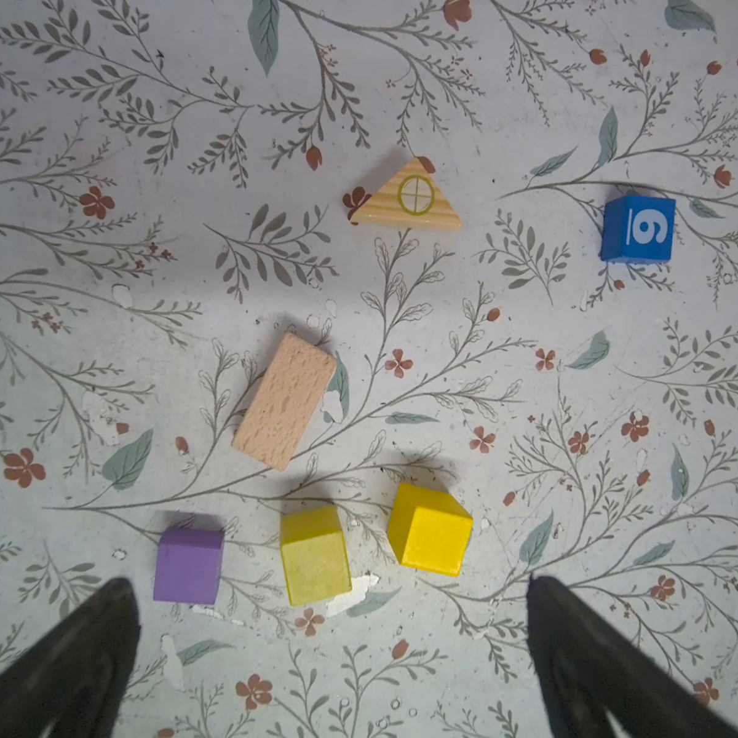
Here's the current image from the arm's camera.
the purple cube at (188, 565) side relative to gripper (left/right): Left.
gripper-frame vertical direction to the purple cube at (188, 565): Down.
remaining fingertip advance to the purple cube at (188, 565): 0.080 m.
